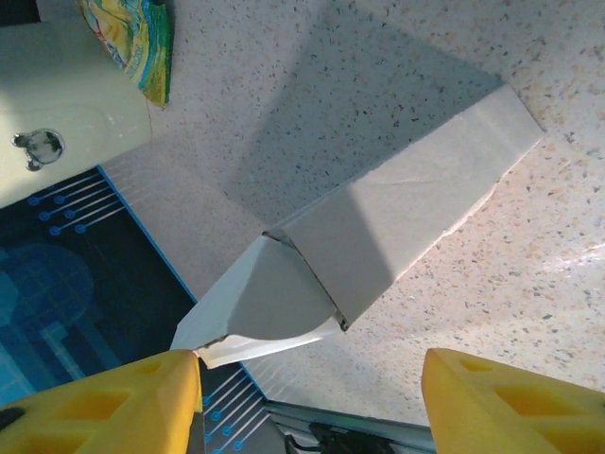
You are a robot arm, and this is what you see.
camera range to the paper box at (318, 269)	0.09 metres.
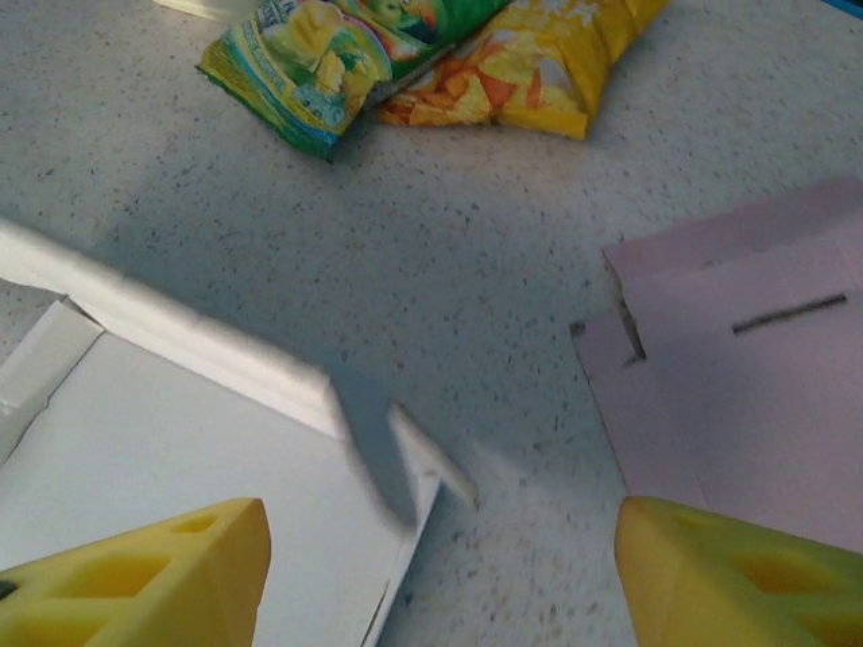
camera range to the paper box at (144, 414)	0.25 metres.
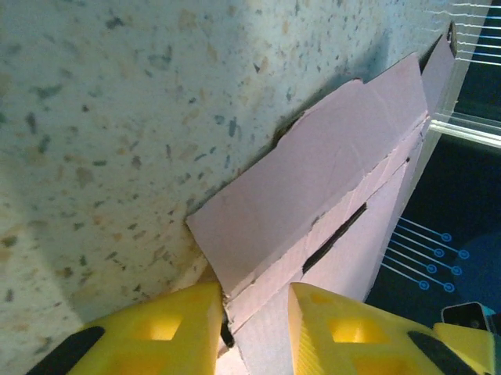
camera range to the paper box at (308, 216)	0.10 metres.
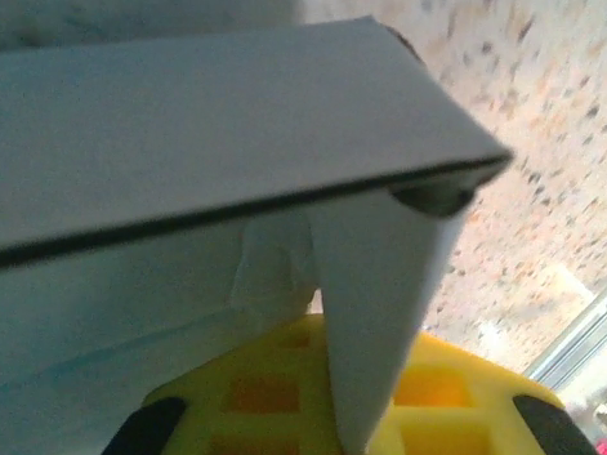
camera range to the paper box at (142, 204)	0.04 metres.
